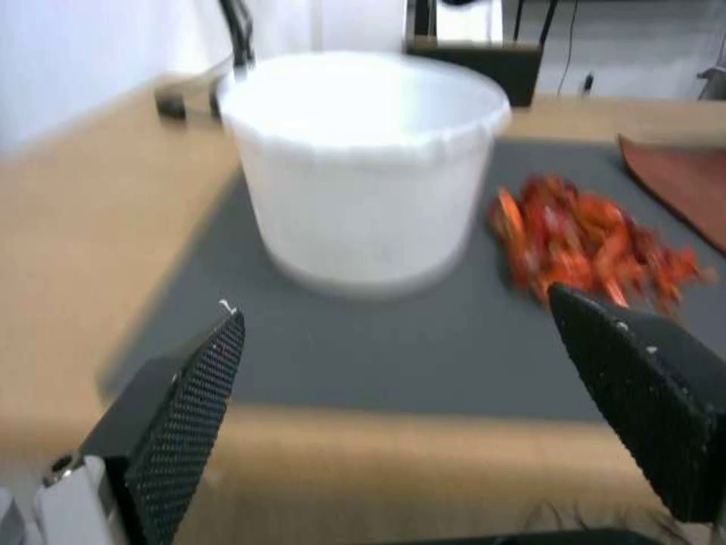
**Need depth of the point at [522, 321] from the camera.**
approx. 266 millimetres

**What is the direct line distance between the point at [522, 321] and the point at [262, 354]?**
approx. 181 millimetres

**In this image, which is closer: the point at [262, 354] or the point at [400, 72]?**
the point at [262, 354]

**Which is further into the scene, the point at [24, 44] or the point at [321, 172]?**
the point at [24, 44]

**Estimate the camera's range to the point at [581, 252].**
approx. 301 millimetres

